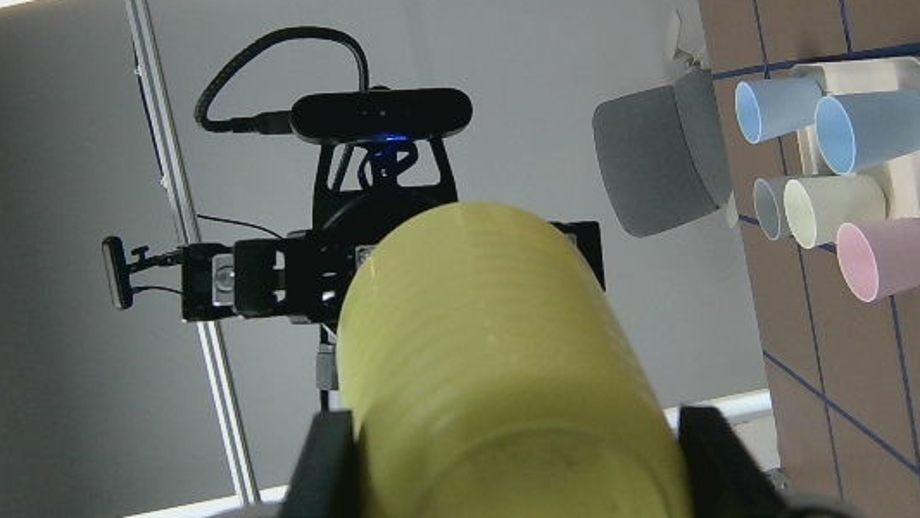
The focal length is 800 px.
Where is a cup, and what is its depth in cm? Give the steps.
Location: (889, 258)
Endpoints: (893, 220), (900, 291)
Span in pixels = sqrt((900 - 893)^2 + (291 - 220)^2) = 71 px
Actual span: about 6.5 cm
Distance from the camera = focal length * actual span / span in pixels = 800 * 6.5 / 71 = 73.2 cm
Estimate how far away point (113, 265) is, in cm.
127.1
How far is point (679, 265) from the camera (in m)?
2.436
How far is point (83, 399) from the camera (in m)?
2.571
